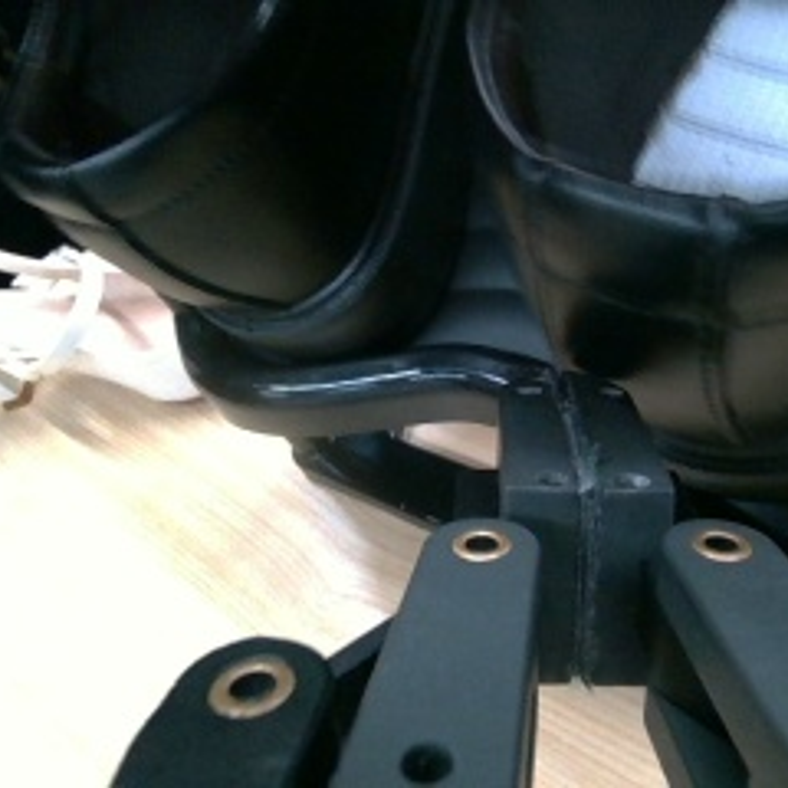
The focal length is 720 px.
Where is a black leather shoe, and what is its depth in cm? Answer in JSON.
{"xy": [228, 139], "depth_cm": 13.9}
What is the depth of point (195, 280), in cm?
16.0
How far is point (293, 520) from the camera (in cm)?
31.3
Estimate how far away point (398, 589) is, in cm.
28.2
